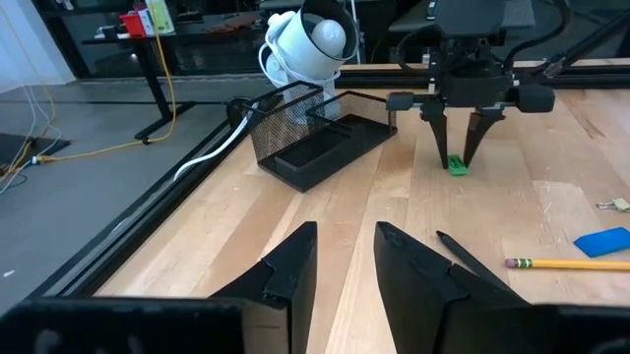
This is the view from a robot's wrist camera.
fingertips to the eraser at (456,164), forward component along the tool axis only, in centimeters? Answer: around 30.6 cm
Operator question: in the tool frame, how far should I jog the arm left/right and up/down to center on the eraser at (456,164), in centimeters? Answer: right: 17.1 cm, then down: 6.8 cm
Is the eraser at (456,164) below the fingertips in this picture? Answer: no
